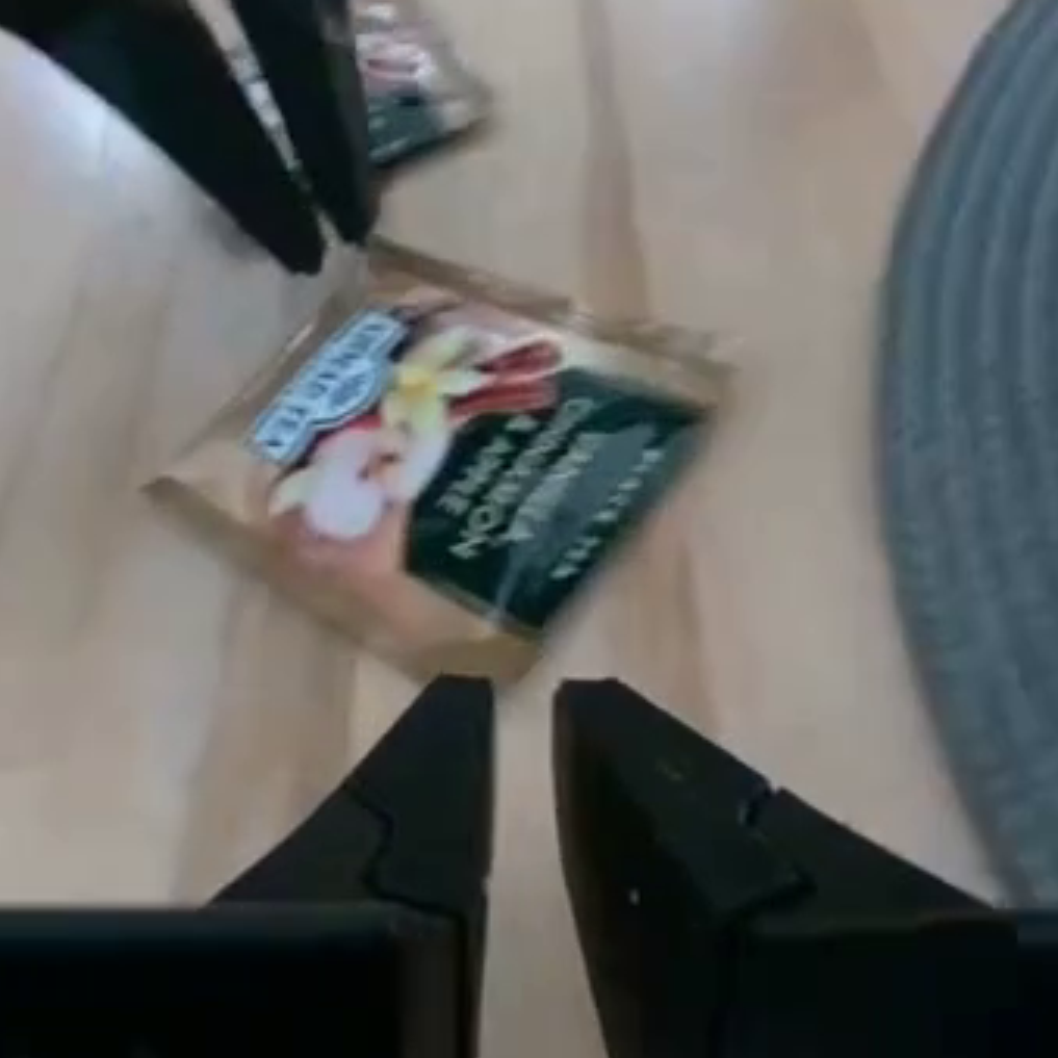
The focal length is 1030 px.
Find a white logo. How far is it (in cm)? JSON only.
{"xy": [338, 382], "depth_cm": 18.0}
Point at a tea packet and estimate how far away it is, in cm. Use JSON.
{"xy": [457, 444], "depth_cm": 16.4}
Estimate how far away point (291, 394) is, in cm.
18.3
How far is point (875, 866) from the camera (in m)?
0.065
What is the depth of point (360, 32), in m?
0.250
